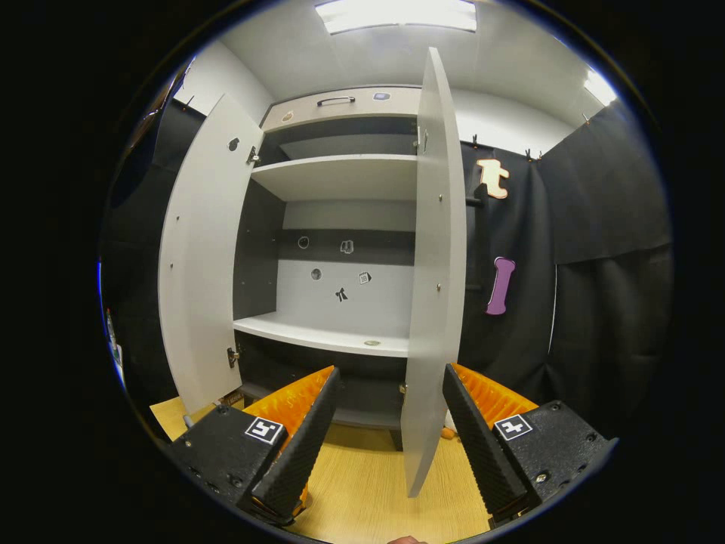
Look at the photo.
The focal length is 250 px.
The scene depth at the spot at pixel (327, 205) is 884mm.
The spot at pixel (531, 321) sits 1015mm from the camera.
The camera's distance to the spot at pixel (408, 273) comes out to 795mm.
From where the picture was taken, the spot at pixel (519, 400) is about 81mm away.
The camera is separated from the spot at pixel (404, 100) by 493mm.
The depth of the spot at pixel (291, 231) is 923mm.
